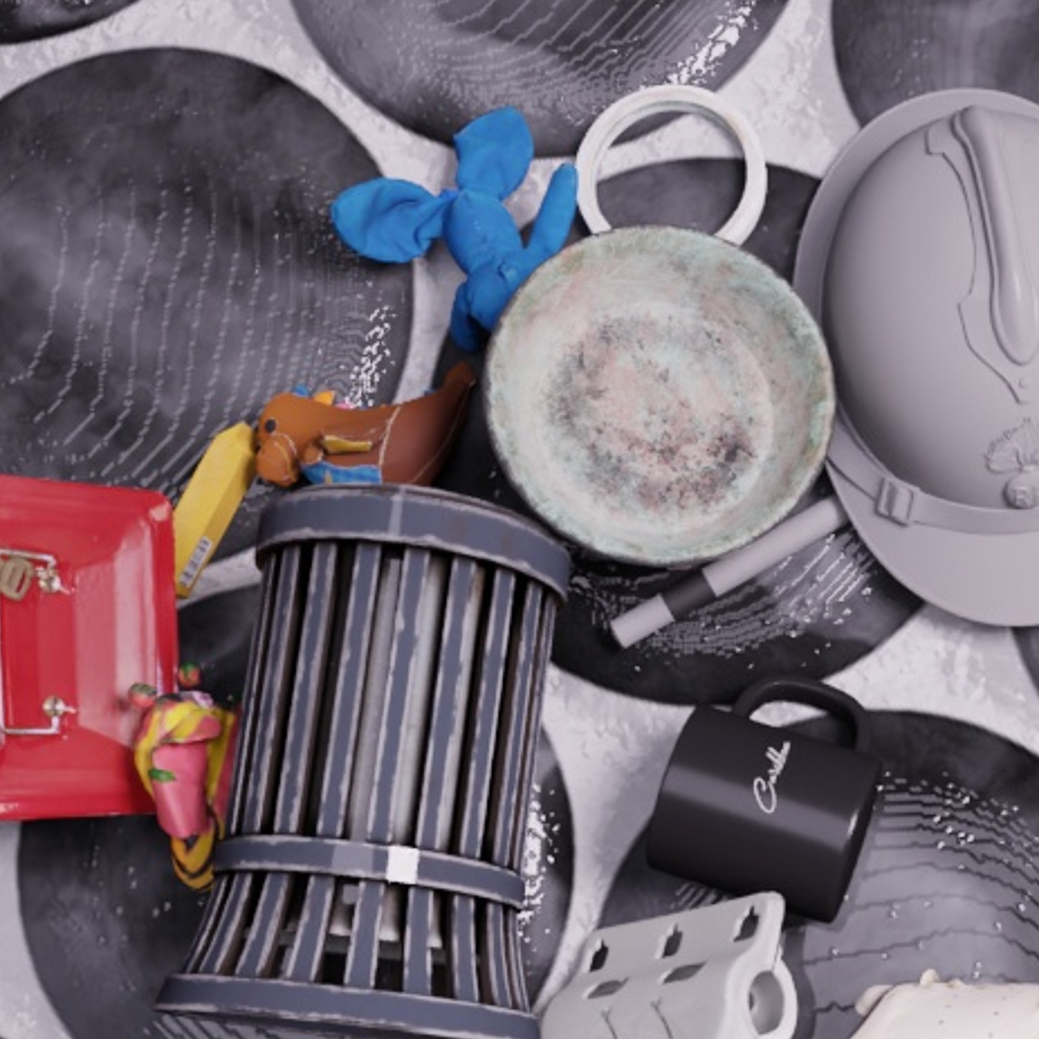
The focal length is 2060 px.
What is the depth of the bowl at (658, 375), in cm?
93.4
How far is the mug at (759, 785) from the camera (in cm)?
93.6
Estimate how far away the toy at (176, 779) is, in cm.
94.5
